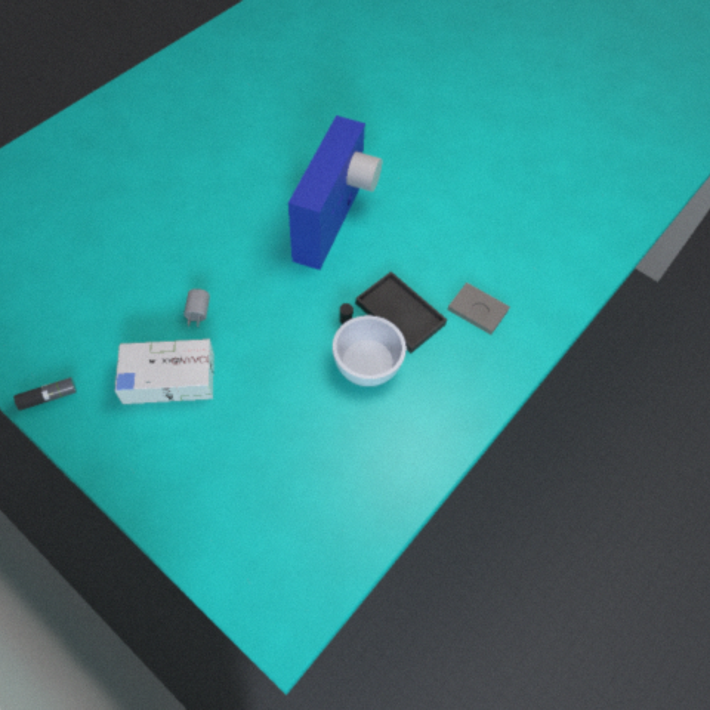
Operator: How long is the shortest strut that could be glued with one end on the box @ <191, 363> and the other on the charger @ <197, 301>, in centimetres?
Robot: 3.6
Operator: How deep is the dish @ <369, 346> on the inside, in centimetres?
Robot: 3.8
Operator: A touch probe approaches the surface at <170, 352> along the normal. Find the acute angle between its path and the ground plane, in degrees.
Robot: 90
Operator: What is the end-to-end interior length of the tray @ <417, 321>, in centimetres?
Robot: 10.4
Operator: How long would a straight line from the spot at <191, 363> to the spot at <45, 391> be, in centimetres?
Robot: 18.4
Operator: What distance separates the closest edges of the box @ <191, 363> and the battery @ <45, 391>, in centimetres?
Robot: 5.8
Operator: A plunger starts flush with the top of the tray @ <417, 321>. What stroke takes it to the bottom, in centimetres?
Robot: 1.1
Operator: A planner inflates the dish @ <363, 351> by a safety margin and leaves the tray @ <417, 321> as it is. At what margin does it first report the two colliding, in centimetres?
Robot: 0.8
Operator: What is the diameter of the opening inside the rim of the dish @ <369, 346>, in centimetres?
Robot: 8.5
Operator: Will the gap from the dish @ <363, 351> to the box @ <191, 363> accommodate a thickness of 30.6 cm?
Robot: No
